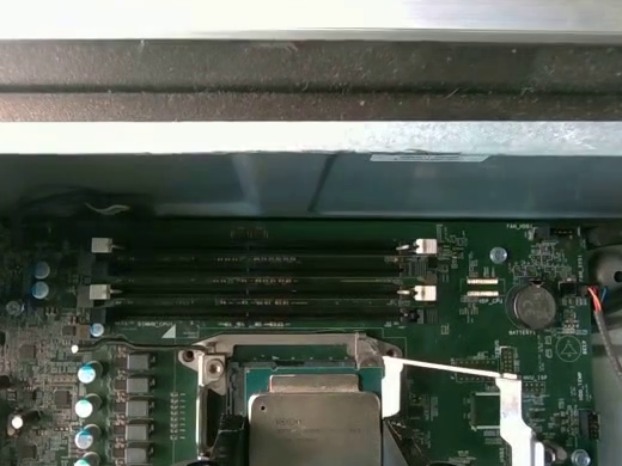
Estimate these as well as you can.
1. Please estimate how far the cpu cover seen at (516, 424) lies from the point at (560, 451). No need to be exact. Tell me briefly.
Somewhere around 0.06 meters.
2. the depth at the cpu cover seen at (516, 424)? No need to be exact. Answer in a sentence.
The depth is 0.17 meters.
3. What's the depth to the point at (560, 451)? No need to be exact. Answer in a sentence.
The point at (560, 451) sits about 0.21 meters away.
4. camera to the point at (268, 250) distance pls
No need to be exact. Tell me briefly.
Roughly 0.22 meters from the viewpoint.
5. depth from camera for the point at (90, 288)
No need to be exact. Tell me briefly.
0.21 meters.
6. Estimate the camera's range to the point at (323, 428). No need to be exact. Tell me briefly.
0.14 meters.
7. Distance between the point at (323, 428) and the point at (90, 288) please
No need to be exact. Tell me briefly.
Roughly 0.13 meters.
